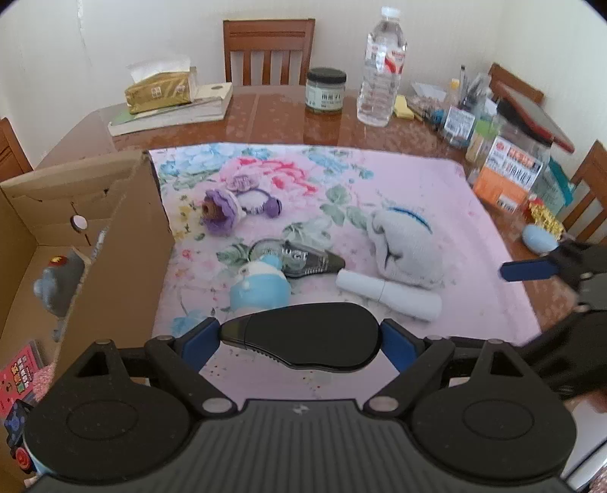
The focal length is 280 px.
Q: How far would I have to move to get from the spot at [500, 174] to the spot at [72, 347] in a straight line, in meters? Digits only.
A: 0.441
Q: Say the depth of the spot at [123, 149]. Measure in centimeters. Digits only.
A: 38.7
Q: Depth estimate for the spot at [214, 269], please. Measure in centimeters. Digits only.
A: 24.8
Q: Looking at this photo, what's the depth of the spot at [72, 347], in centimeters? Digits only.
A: 9.5
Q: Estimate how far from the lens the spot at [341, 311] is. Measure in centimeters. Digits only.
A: 14.4
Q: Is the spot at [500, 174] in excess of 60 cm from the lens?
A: no
